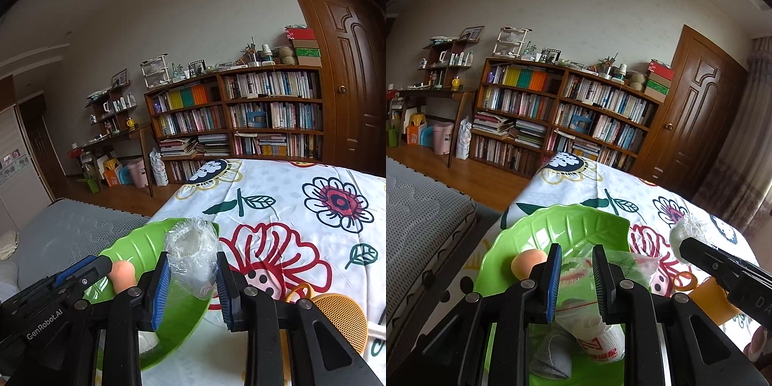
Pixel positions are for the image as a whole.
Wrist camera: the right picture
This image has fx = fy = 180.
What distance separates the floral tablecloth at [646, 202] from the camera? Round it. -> It's roughly 0.4m from the lens.
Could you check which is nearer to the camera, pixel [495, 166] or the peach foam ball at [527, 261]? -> Should be the peach foam ball at [527, 261].
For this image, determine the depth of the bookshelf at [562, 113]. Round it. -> I'd estimate 1.4m.
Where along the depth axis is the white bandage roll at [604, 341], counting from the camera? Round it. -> Somewhere near 0.1m.
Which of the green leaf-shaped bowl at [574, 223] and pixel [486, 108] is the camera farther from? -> It would be pixel [486, 108].
